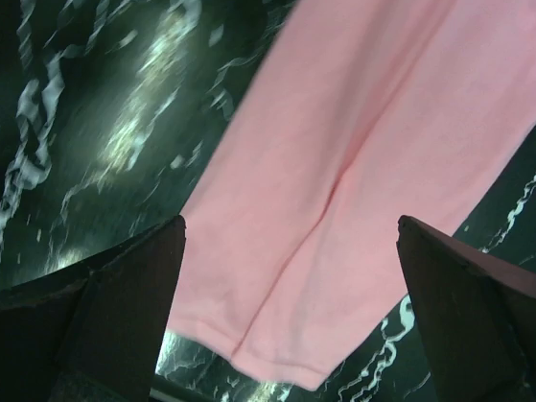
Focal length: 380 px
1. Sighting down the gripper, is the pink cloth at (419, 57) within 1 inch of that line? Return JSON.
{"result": false}
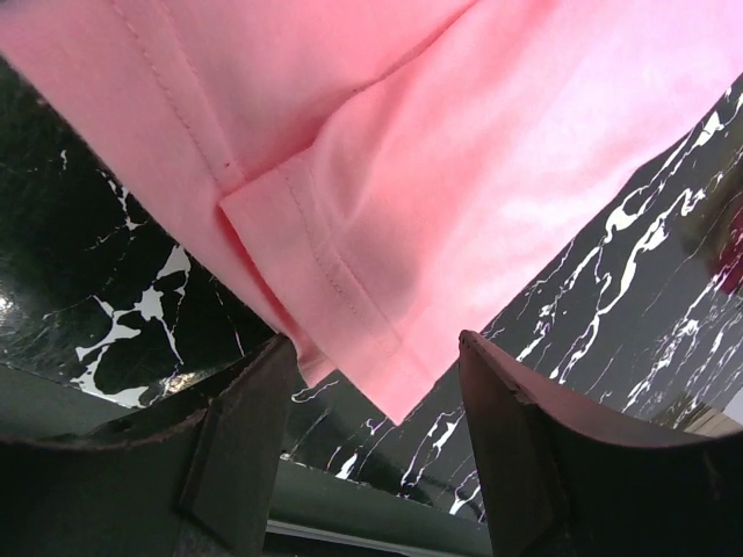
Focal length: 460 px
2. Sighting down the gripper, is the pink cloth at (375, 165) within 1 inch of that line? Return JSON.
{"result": false}
